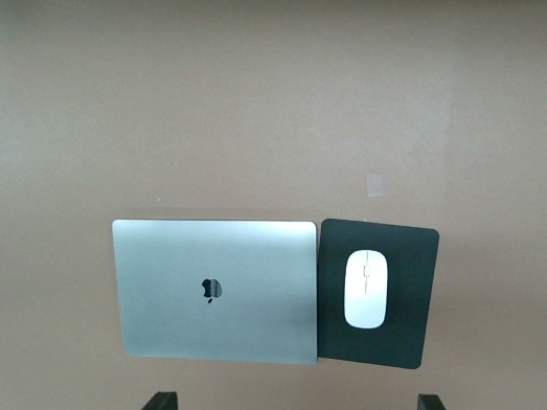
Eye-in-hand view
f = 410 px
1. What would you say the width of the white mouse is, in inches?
2.3 inches
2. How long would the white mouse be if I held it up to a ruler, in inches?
4.4 inches
